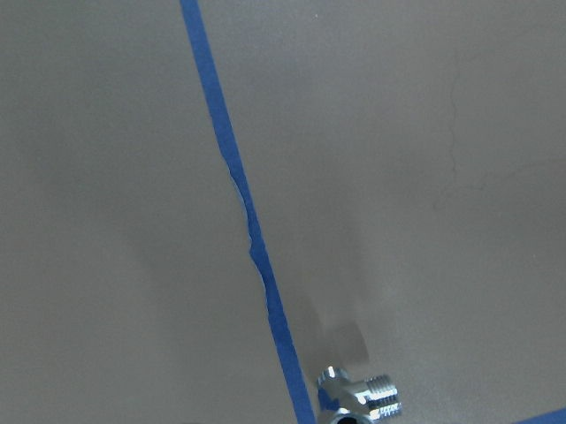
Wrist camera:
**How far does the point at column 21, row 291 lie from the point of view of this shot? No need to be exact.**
I'd estimate 23 cm.

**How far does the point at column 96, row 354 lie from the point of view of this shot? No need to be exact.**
I'd estimate 23 cm.

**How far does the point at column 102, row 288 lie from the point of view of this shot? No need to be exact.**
I'd estimate 23 cm.

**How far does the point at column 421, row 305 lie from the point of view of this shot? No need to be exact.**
I'd estimate 23 cm.

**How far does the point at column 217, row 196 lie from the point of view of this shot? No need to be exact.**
I'd estimate 23 cm.

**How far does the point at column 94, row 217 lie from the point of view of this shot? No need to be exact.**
I'd estimate 23 cm.

